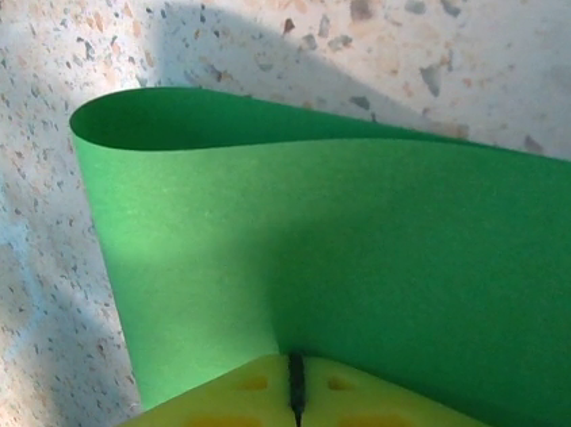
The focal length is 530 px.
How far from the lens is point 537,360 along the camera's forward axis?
66 millimetres

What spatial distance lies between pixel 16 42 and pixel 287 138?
3.20 inches

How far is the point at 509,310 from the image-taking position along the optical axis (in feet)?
0.22

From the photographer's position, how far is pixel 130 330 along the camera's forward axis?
0.379 feet

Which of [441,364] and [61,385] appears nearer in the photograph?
[441,364]

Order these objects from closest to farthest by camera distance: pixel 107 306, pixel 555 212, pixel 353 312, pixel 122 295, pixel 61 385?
pixel 555 212 < pixel 353 312 < pixel 122 295 < pixel 107 306 < pixel 61 385

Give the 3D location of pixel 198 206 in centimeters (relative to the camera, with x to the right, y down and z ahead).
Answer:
(-1.4, -0.1, 8.7)

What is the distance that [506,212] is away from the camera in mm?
61

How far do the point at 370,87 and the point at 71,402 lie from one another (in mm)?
156

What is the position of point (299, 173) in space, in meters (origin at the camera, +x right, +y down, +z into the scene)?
(0.002, -0.006, 0.075)

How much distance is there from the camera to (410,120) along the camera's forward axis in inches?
2.59

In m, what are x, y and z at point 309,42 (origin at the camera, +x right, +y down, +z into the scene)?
(0.003, -0.023, 0.071)

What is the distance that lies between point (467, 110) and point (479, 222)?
0.01 meters

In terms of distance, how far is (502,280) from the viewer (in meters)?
0.07

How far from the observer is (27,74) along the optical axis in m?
0.12

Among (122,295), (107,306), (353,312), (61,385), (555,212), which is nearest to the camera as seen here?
(555,212)

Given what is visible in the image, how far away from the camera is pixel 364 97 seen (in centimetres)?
6.9

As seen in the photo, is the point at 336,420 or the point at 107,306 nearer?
the point at 336,420

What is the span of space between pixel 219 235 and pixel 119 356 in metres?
0.07

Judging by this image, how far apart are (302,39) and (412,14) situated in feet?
0.06

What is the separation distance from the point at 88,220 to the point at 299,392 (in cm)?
7.4

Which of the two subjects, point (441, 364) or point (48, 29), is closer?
point (441, 364)

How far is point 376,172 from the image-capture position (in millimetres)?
69
